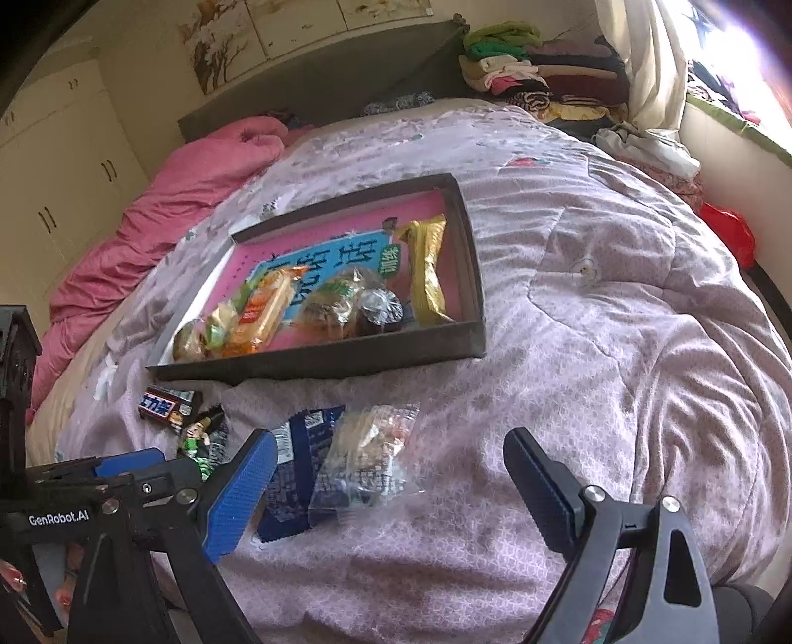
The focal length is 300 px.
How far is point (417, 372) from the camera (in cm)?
17.7
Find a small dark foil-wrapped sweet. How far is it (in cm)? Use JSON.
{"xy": [380, 314], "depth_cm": 16.8}
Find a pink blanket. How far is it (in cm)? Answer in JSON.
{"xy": [204, 171], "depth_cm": 61.6}
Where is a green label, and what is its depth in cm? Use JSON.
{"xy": [391, 253], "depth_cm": 26.1}
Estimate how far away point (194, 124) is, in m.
1.492
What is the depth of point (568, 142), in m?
0.422
